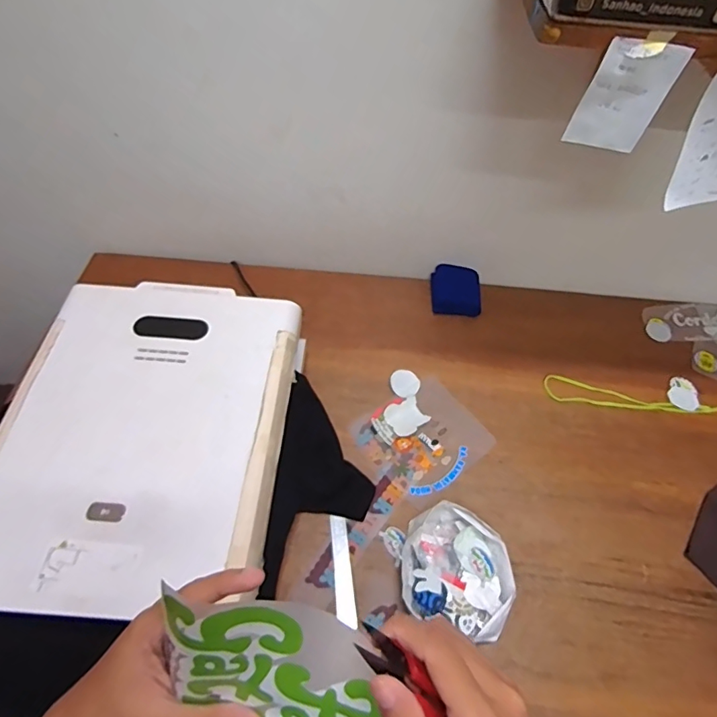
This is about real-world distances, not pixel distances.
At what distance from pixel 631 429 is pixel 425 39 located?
32.06 inches

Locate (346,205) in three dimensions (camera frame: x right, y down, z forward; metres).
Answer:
(-0.025, -0.327, 1.016)

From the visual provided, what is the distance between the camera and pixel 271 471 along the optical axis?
2.316ft

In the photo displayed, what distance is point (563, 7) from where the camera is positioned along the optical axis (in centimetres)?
41.0

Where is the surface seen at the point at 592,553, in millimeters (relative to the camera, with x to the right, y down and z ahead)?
(390, 323, 802)

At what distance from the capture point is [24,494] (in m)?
0.658

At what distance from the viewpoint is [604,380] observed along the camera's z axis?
100.3cm

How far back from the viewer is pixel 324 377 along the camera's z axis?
968 millimetres

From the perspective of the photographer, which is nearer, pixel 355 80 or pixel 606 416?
pixel 355 80

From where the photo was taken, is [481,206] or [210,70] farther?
[481,206]

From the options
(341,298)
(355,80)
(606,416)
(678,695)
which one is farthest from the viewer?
(341,298)

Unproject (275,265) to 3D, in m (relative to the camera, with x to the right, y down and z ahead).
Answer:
(-0.197, -0.223, 1.146)

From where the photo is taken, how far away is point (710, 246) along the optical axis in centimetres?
104.0

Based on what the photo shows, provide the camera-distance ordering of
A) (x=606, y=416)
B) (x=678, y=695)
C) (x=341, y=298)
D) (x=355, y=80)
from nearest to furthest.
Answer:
(x=678, y=695), (x=355, y=80), (x=606, y=416), (x=341, y=298)

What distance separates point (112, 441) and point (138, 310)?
233mm

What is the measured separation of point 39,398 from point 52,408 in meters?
0.029

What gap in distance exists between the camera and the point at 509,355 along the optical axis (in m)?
1.029

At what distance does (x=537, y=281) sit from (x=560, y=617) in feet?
2.256

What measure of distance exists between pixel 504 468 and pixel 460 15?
77.4 centimetres

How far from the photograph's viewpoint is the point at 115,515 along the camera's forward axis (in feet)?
2.128

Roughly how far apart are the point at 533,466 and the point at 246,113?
83.0 centimetres

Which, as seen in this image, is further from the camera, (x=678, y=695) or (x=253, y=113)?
(x=253, y=113)

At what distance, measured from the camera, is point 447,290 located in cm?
106.7
